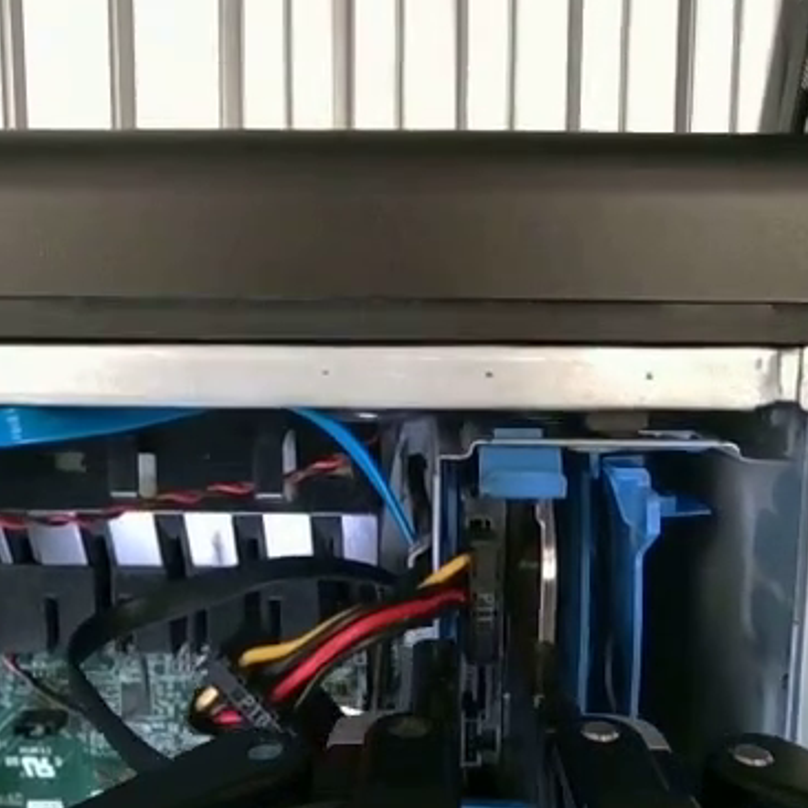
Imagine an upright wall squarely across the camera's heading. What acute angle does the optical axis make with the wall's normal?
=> 85°
